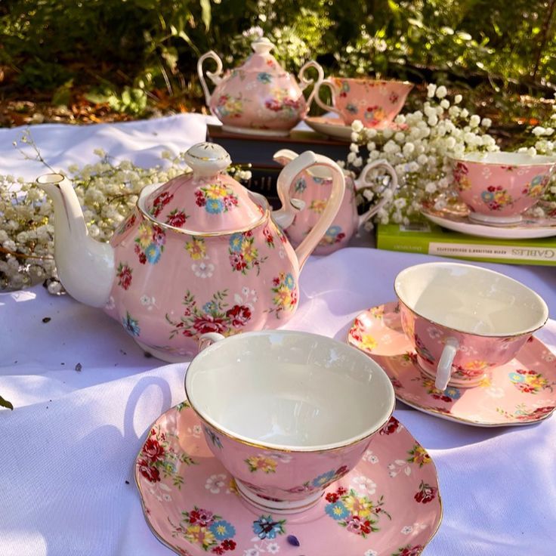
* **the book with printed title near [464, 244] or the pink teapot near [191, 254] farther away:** The book with printed title.
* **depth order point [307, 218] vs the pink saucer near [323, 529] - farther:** Point [307, 218].
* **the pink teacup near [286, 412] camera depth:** 0.581 m.
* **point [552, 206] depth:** 0.886 m.
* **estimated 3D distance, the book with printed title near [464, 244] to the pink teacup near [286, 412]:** 0.313 m.
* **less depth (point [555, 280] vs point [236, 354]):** Point [236, 354].
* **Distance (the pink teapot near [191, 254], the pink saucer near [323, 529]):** 0.197 m.
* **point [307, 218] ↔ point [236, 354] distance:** 0.282 m.
